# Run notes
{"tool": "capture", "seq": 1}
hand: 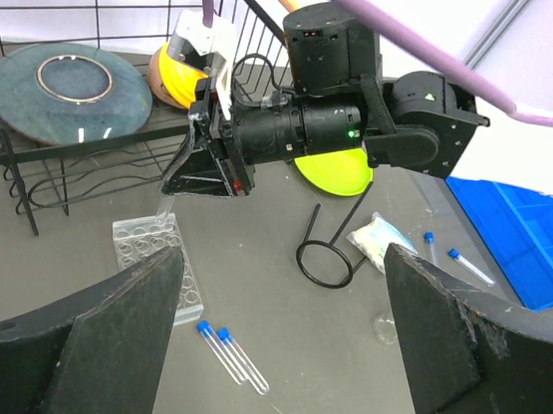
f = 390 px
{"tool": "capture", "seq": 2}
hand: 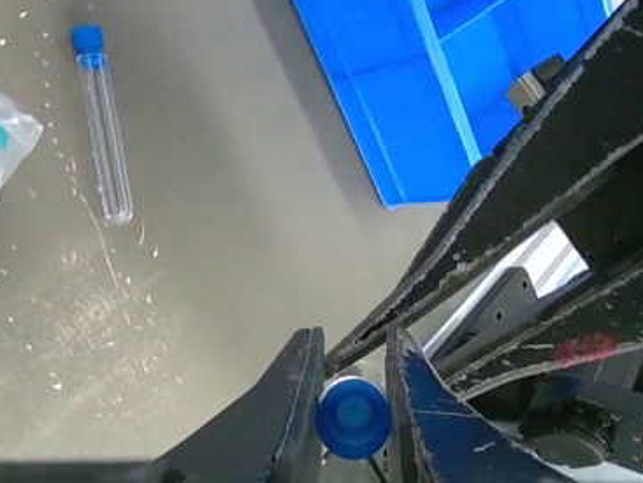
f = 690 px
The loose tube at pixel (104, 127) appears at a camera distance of thirty-two centimetres.
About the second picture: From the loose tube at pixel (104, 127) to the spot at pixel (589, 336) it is twenty-five centimetres.
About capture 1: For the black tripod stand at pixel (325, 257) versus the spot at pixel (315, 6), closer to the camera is the spot at pixel (315, 6).
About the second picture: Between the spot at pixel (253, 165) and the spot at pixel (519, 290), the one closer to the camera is the spot at pixel (253, 165).
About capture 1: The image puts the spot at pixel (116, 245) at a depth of forty-eight centimetres.
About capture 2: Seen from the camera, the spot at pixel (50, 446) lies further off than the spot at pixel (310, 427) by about twenty centimetres.
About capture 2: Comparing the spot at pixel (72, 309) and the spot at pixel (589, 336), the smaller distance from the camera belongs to the spot at pixel (589, 336).
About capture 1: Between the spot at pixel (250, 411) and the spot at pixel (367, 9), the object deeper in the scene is the spot at pixel (250, 411).
